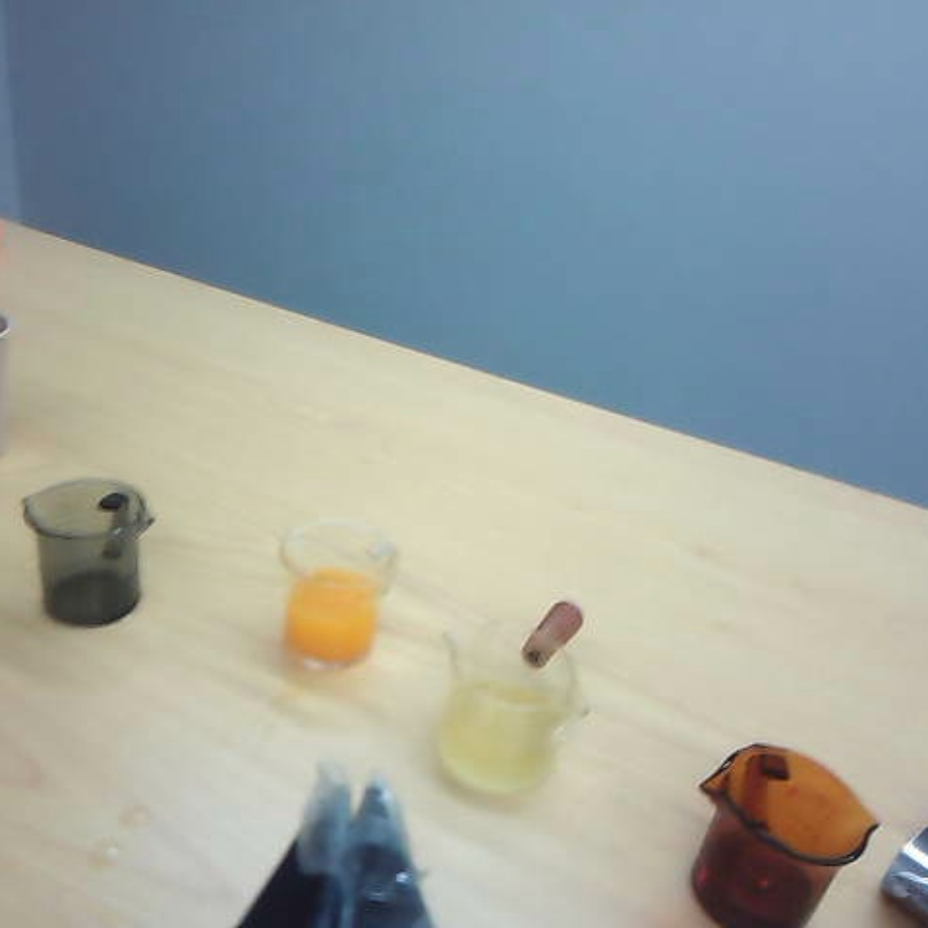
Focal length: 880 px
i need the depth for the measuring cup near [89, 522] The measuring cup near [89, 522] has a depth from the camera of 0.494 m.
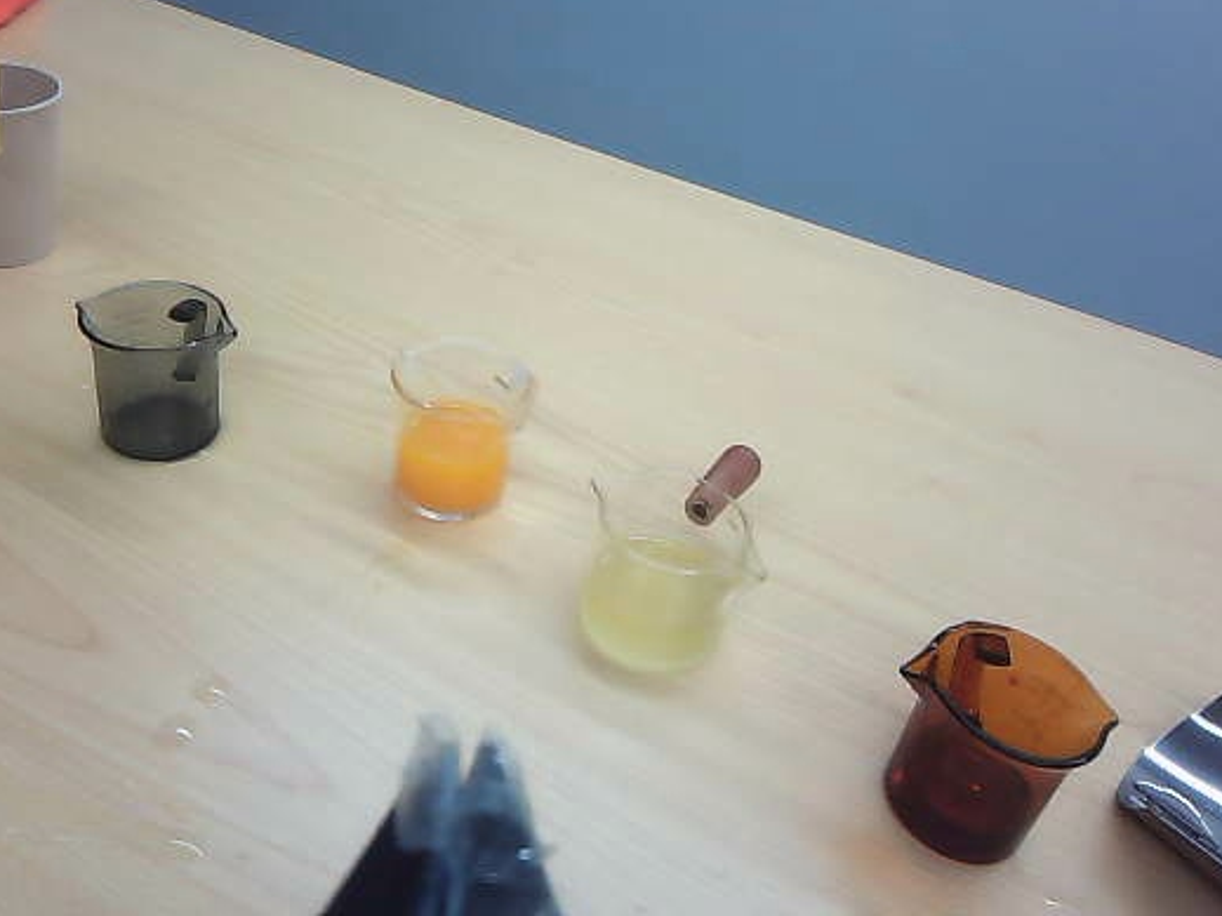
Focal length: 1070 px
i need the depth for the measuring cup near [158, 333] The measuring cup near [158, 333] has a depth from the camera of 0.488 m.
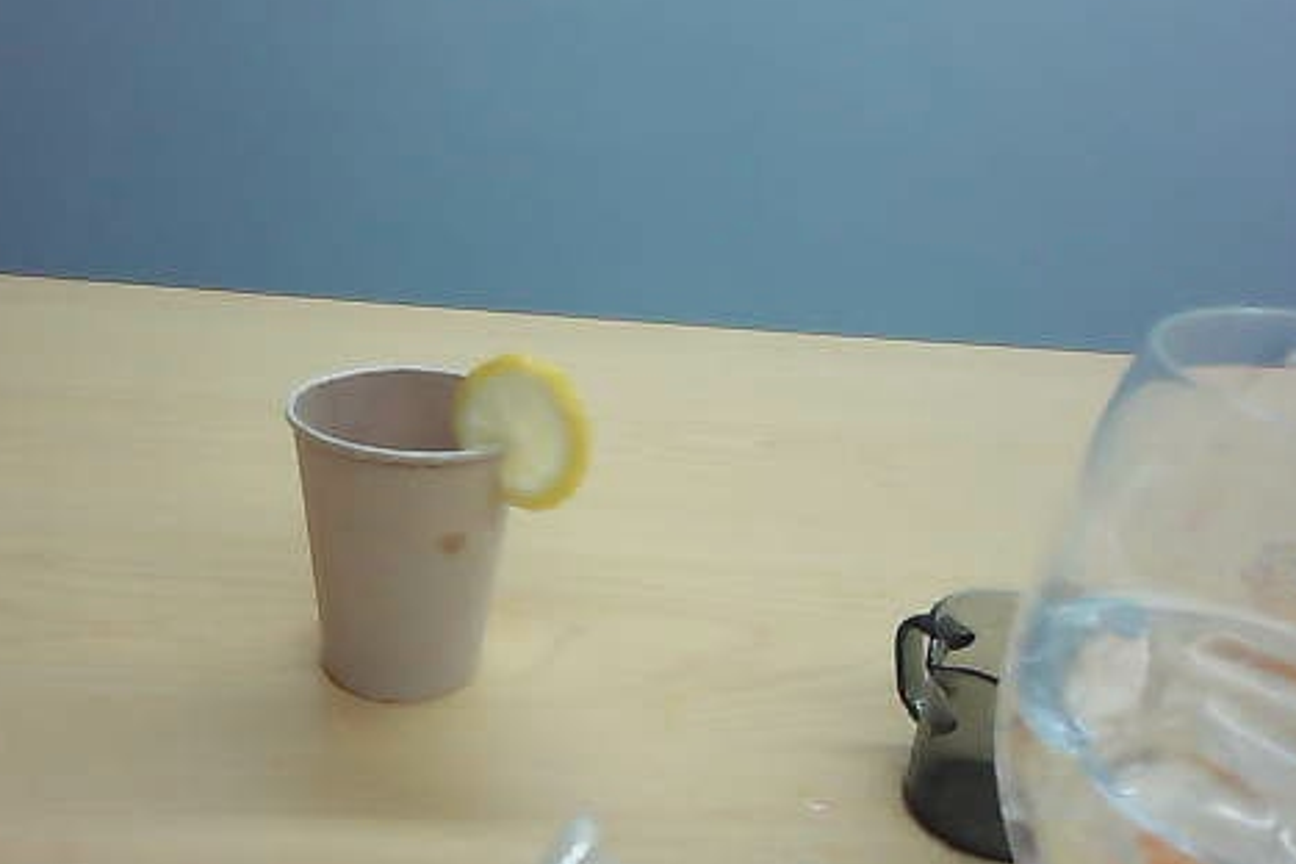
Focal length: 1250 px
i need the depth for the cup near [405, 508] The cup near [405, 508] has a depth from the camera of 0.370 m.
